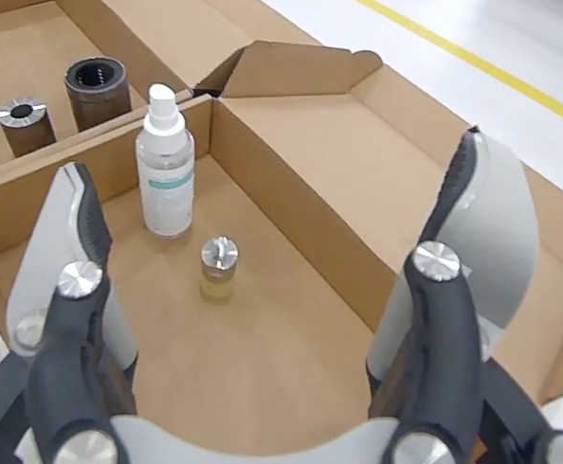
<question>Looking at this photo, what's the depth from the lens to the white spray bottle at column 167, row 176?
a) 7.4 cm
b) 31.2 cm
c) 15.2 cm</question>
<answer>b</answer>
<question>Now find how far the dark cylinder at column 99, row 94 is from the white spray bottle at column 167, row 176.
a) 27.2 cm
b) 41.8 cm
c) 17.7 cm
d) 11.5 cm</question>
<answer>d</answer>
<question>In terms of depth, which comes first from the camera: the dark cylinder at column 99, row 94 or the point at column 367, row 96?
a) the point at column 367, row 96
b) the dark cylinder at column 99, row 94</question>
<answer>b</answer>
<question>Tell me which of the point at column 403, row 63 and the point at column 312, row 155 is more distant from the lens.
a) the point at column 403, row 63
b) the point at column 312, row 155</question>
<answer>a</answer>
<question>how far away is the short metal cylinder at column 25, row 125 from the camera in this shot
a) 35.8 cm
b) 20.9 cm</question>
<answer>a</answer>
